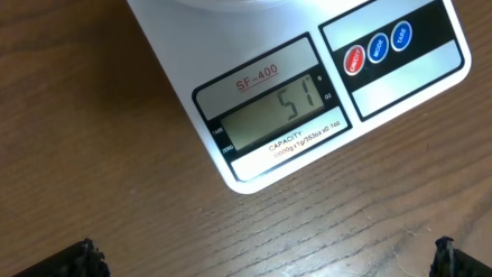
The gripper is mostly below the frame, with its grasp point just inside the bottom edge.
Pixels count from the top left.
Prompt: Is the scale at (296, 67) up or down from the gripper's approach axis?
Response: up

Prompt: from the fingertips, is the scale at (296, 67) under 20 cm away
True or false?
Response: True

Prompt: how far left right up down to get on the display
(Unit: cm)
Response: 0.8 to the right, then 0.3 up

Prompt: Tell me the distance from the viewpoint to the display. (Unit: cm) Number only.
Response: 18.9

